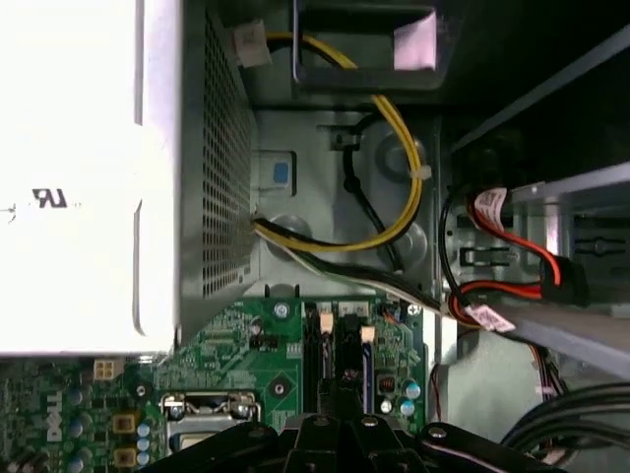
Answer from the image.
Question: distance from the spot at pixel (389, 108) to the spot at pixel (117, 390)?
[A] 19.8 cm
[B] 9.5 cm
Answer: [A] 19.8 cm

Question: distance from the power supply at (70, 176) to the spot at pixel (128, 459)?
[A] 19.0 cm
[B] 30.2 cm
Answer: [A] 19.0 cm

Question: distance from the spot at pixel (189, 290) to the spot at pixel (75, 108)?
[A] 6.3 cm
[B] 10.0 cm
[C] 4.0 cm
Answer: [C] 4.0 cm

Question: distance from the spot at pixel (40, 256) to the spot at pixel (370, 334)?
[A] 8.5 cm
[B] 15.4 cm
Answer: [B] 15.4 cm

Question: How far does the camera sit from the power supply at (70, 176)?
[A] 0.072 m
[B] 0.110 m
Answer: [A] 0.072 m

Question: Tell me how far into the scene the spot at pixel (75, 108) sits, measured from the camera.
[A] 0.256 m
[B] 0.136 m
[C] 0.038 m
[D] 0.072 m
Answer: [D] 0.072 m

